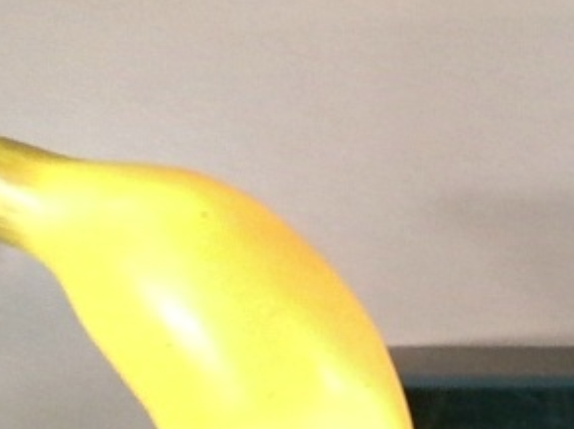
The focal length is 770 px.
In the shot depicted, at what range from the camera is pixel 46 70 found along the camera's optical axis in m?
0.385

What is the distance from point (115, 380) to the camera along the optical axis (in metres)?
0.380

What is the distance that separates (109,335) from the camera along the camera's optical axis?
4.76 inches

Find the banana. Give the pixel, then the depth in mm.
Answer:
(234, 404), 114 mm

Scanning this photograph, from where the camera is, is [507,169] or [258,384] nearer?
[258,384]

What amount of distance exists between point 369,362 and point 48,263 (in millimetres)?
54

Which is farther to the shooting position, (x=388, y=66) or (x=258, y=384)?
(x=388, y=66)

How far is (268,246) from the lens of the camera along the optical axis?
12.0 cm

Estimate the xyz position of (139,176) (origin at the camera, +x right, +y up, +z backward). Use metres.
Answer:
(-0.023, 0.006, -0.125)

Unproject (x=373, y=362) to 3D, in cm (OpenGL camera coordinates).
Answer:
(1.3, -2.3, -11.7)

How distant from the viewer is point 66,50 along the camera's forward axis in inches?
15.04

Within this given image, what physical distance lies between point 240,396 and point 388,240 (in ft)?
0.780

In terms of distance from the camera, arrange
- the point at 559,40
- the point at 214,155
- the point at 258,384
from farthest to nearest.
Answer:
the point at 214,155, the point at 559,40, the point at 258,384

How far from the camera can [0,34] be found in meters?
0.391

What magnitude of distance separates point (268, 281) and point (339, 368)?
0.017 m

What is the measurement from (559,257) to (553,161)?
0.043 m

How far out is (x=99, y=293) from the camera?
121 millimetres

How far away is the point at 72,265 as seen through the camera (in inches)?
4.87
